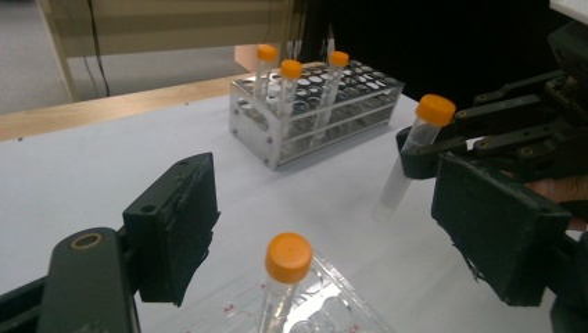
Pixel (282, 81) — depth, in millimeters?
307 millimeters
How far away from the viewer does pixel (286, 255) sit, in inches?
5.2 inches
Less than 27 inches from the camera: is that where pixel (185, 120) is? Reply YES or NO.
YES
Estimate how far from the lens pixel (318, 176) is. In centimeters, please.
37.1 centimeters
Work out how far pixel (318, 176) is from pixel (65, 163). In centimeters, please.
28.1 centimeters
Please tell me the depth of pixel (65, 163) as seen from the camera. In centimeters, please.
32.4 centimeters
